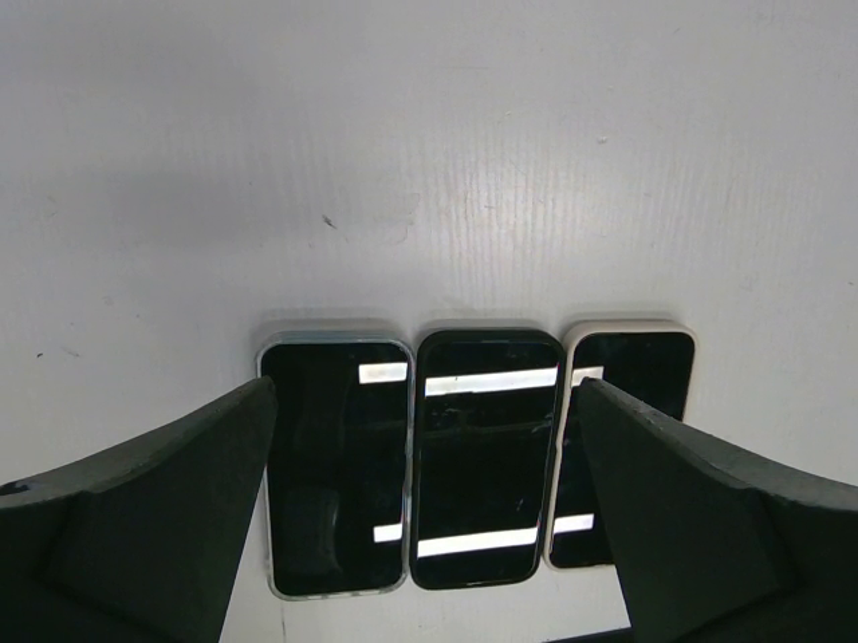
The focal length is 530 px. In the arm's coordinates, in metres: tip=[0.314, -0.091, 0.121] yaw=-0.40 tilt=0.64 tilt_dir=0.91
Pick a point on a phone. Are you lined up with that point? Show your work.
Phone: pixel (338, 474)
Spot straight below the gripper: (385, 305)
Error right in the picture ≈ -0.026 m
Error up in the picture ≈ -0.085 m
Picture right, in the arm's axes = (cos(yaw), sin(yaw)) = (cos(-0.40), sin(-0.40)) = (0.921, -0.389)
Picture up, in the arm's axes = (-sin(yaw), cos(yaw)) = (0.389, 0.921)
Move = error right × picture right + error up × picture up = -0.026 × (0.921, -0.389) + (-0.085) × (0.389, 0.921) = (-0.057, -0.068) m
New position = tip + move = (0.314, -0.091) + (-0.057, -0.068) = (0.257, -0.159) m
Length of the move = √((-0.057)² + (-0.068)²) = 0.089 m
Lined up (within 0.02 m)? 0.089 ≥ 0.02, so no
